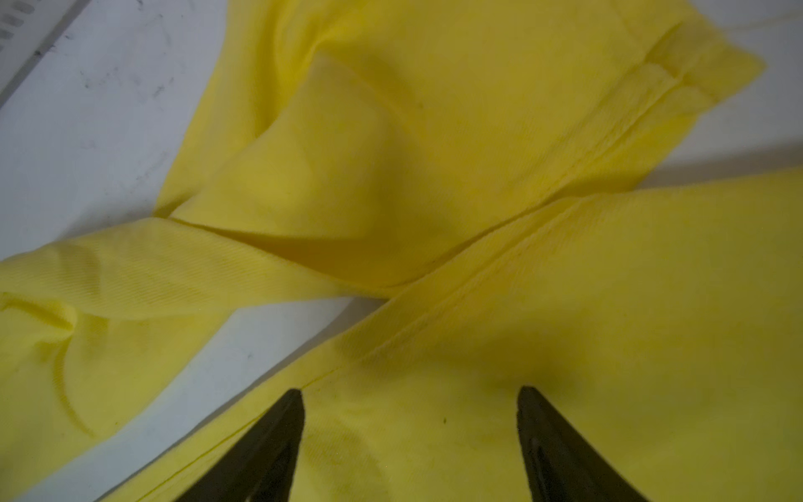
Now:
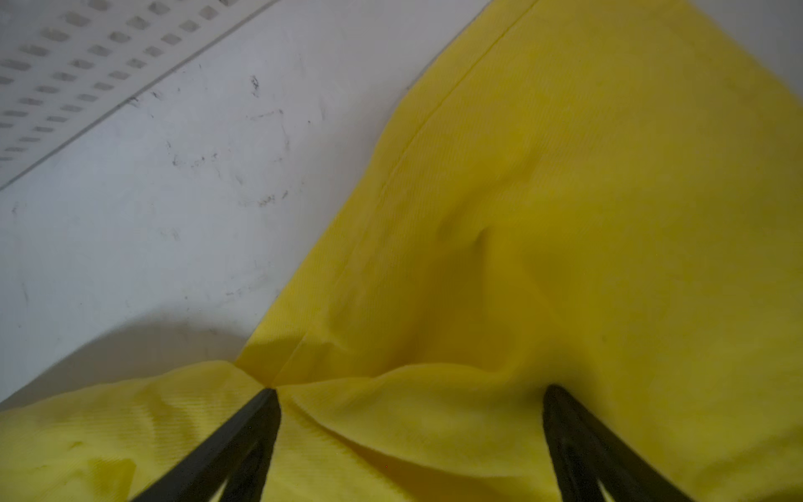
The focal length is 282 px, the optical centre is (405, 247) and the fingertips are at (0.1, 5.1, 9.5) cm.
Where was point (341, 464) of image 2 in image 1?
[206, 245]
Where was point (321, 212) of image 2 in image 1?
[199, 84]
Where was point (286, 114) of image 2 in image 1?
[165, 16]
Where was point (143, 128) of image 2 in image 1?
[61, 67]
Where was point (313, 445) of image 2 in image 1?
[185, 243]
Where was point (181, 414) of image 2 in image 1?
[84, 249]
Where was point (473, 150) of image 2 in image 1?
out of view
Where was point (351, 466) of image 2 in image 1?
[213, 243]
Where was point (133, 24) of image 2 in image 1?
out of view
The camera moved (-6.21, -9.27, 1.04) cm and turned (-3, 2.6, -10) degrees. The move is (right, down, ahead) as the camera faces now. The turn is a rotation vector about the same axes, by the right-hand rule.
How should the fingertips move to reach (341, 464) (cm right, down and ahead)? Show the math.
Match in image 1: (206, 245)
Lens distortion: small
With the camera's turn undone = (206, 245) rotated by (3, -2.6, 10) degrees = (190, 193)
Parallax in y = 193 - 464 = -271 px
Pixels from centre = 193 - 247 = -54 px
Depth = (focal length * move down - pixels from centre * move ahead) / parallax = (282 * (-9.27) - (-54) * 1.04) / (-271) = (-2614.14 - (-56.16)) / (-271) = -2557.98 / (-271) = 9.4 cm
Right of the camera ≈ -2.2 cm
Down from the camera ≈ 6.8 cm
From the fingertips = (right, down, depth) - fingertips = (-2.2, 6.8, 9.4) - (0.1, 5.1, 9.5) = (-2.3, 1.7, -0.1) cm
Would closing now pinch that exact spot? maybe
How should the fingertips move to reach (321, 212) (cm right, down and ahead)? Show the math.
Match in image 1: (199, 84)
Lens distortion: small
With the camera's turn undone = (199, 84) rotated by (3, -2.6, 10) degrees = (206, 20)
Parallax in y = 20 - 212 = -192 px
Pixels from centre = 20 - 247 = -227 px
Depth = (focal length * move down - pixels from centre * move ahead) / parallax = (282 * (-9.27) - (-227) * 1.04) / (-192) = (-2614.14 - (-236.08)) / (-192) = -2378.06 / (-192) = 12.4 cm
Right of the camera = (x - centre x) * depth / focal length = (321 - 405) * 12.4 / 282 = -3.7 cm
Down from the camera = (y - centre y) * depth / focal length = (212 - 247) * 12.4 / 282 = -1.5 cm
From the fingertips = (right, down, depth) - fingertips = (-3.7, -1.5, 12.4) - (0.1, 5.1, 9.5) = (-3.8, -6.6, 2.9) cm
Would closing now pinch that exact spot? no
